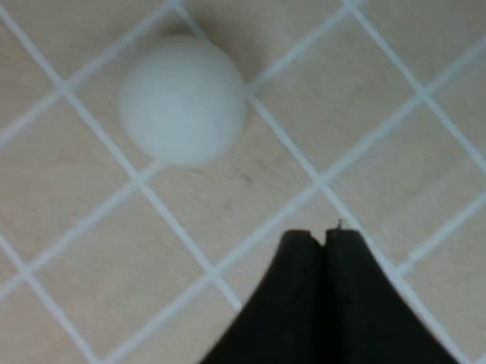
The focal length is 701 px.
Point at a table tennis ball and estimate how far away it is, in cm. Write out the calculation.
Pixel: (183, 101)
Endpoints: (137, 56), (230, 148)
Size in pixels = √((230 - 137)² + (148 - 56)²) = 131 px
Actual size ≈ 3.9 cm
Distance from the camera = focal length · actual size / size in pixels = 701 · 3.9 / 131 = 20.9 cm
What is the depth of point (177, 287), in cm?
23.5
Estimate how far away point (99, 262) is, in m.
0.23
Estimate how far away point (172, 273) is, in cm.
23.6
